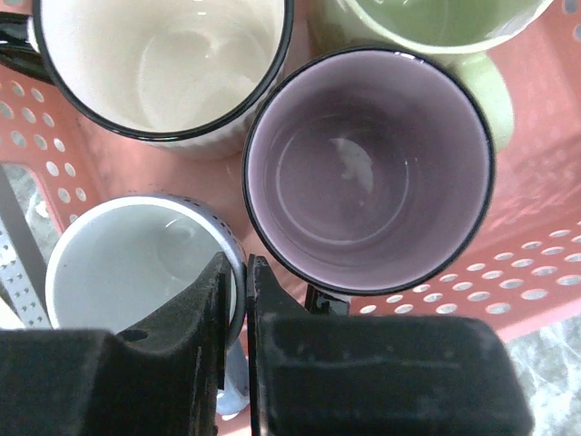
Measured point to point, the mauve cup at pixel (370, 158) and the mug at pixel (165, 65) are 125 millimeters apart.
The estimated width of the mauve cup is 87 millimeters.
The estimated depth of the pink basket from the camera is 174 millimeters.
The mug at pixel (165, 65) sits 218 millimeters from the camera.
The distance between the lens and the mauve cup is 217 millimeters.
